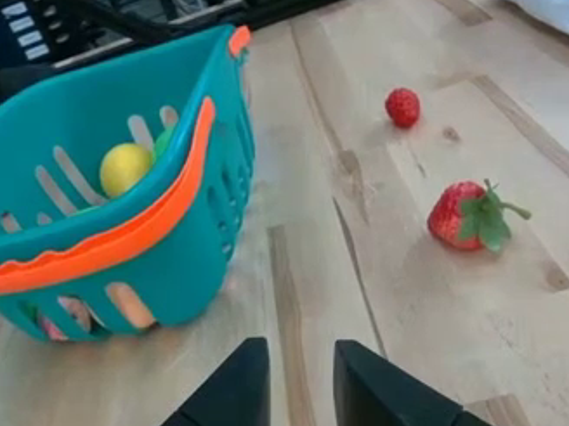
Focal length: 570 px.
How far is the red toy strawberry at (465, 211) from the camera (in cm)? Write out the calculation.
Actual span ≈ 3.7 cm
Endpoints: (442, 193), (504, 241)
Apparent span = √((504 - 442)² + (241 - 193)²) = 78 px
Distance = focal length · actual span / apparent span = 570 · 3.7 / 78 = 27.0 cm
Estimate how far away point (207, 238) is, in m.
0.287
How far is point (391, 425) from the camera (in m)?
0.077
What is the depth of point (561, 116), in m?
0.345
